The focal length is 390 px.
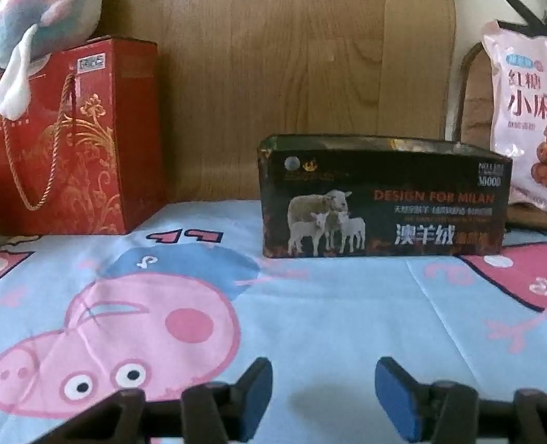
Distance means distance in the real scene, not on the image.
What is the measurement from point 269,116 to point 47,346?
1.140 ft

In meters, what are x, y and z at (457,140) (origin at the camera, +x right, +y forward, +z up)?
(0.234, 0.453, 0.113)

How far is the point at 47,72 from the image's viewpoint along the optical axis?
12.65 inches

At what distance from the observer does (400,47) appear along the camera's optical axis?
40.8cm

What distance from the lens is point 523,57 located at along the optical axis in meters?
0.357

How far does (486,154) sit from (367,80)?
0.207m

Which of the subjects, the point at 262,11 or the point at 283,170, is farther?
the point at 262,11

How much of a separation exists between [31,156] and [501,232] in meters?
0.458

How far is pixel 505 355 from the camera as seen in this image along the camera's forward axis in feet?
0.546

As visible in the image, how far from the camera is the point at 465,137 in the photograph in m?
0.448

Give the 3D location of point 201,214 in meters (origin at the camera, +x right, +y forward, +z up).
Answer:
(-0.075, 0.395, 0.009)

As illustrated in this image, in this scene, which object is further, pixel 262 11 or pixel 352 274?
pixel 262 11

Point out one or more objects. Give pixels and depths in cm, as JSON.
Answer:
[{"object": "black open-top box", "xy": [382, 197], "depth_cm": 27.3}, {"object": "red gift bag", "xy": [76, 138], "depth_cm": 34.0}, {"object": "wooden board", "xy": [290, 49], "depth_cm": 41.8}]

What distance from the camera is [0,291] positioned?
25.8cm

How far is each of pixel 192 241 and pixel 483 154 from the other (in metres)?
0.250

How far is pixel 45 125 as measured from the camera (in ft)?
1.110

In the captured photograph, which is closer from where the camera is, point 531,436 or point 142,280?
point 531,436

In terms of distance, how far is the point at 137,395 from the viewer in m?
0.090
